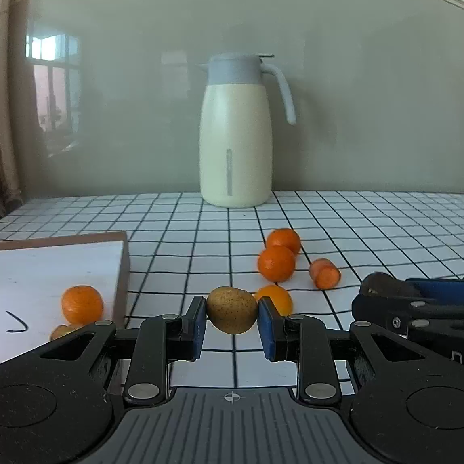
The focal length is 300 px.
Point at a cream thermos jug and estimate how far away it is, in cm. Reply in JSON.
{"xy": [236, 137], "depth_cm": 48.6}
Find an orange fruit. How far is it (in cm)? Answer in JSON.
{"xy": [276, 263], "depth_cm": 30.2}
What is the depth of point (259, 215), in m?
0.505
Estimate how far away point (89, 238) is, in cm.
31.3
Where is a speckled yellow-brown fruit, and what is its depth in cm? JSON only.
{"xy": [231, 308], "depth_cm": 13.9}
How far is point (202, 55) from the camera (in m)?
0.554
